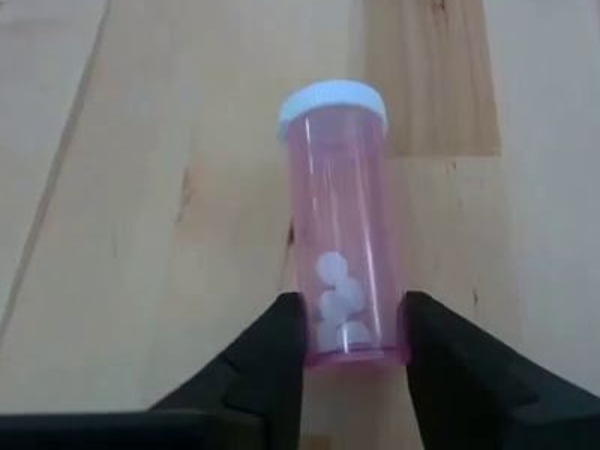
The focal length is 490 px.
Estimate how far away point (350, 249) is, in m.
0.106
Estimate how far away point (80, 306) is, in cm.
12.9
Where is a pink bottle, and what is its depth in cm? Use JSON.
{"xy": [335, 113], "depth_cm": 11.3}
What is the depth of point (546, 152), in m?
0.132
